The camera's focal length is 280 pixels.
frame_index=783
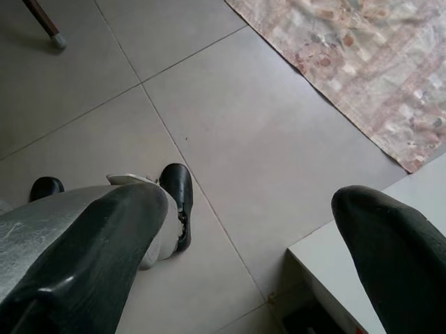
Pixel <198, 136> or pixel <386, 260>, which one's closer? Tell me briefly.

Pixel <386, 260>, it seems.

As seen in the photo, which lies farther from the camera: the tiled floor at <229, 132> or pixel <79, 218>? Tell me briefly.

It would be the tiled floor at <229, 132>.

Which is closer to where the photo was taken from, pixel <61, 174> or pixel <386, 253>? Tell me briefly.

That would be pixel <386, 253>.

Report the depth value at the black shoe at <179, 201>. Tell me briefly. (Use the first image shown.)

I'd estimate 602mm.

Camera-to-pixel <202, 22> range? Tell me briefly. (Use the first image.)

667mm, roughly.

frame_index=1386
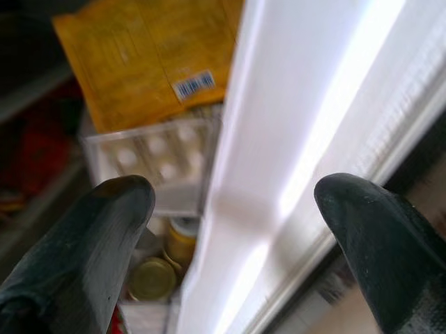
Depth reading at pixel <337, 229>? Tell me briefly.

Its depth is about 90mm.

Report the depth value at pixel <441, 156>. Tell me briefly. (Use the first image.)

Approximately 670mm.

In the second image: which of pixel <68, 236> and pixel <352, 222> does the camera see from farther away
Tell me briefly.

Pixel <352, 222>, it's more distant.

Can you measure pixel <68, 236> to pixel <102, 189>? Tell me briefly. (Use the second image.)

About 20mm apart.

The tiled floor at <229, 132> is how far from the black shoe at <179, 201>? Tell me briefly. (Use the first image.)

~199mm

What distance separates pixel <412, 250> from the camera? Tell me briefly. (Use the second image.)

Estimated at 60mm.

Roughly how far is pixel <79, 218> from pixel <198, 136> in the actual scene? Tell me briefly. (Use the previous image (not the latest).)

It's about 600mm.

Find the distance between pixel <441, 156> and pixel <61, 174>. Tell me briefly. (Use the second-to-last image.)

About 899mm apart.

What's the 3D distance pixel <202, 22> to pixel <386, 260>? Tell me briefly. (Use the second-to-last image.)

About 702mm, straight-line.

